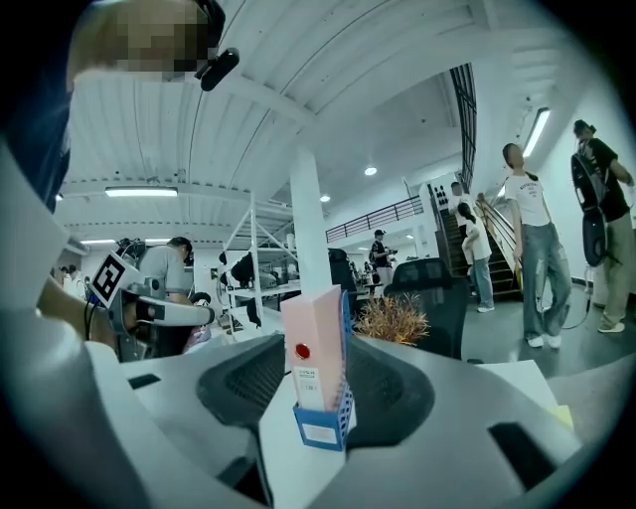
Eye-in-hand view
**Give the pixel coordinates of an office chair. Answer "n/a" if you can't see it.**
<437, 299>

